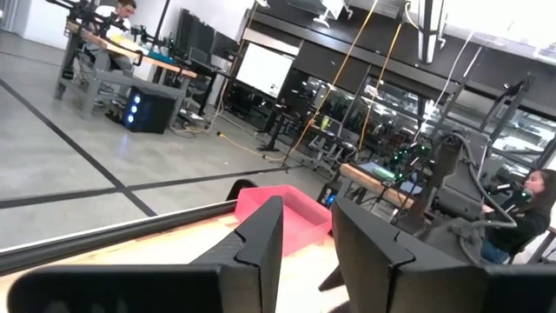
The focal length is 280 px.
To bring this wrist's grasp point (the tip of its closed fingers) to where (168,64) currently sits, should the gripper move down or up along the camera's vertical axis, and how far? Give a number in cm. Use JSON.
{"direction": "up", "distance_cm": 106.2}

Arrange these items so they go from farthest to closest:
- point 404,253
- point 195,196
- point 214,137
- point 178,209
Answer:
point 214,137
point 195,196
point 178,209
point 404,253

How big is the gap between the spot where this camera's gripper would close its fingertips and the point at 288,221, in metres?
0.691

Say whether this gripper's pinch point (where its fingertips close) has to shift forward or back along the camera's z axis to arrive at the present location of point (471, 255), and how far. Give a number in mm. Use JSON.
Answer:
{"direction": "forward", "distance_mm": 217}

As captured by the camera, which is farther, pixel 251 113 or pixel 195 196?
pixel 251 113

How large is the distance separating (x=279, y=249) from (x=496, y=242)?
2.559 metres

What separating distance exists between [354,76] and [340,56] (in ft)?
1.351

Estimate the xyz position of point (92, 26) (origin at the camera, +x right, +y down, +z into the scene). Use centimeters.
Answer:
(-186.9, -131.5, 276.2)

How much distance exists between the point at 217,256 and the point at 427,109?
4450 millimetres

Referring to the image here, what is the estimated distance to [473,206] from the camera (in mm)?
411

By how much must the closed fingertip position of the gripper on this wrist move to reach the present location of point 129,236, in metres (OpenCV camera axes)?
(-0.260, 0.108, 0.353)

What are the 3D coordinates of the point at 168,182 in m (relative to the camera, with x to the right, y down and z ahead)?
(-0.979, 0.199, 2.437)

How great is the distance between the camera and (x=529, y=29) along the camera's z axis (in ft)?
10.983

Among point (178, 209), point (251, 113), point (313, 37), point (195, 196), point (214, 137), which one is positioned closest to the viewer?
point (178, 209)

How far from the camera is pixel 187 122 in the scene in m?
4.160

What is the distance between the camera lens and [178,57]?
348.8 centimetres

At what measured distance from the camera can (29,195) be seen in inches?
62.63

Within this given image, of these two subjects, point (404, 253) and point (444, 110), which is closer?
point (404, 253)

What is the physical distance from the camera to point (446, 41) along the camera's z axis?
12.585ft

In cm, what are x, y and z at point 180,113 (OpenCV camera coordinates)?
(-144.9, -65.7, 404.3)

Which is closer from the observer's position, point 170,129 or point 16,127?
point 16,127

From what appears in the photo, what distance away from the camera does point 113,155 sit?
245.0 cm

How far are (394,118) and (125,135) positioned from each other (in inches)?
138.49

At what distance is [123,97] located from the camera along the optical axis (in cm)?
328.0

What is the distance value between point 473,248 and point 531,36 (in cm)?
450.6

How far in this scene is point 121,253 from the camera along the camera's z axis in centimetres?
42.6

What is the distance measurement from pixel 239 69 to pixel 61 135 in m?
2.786
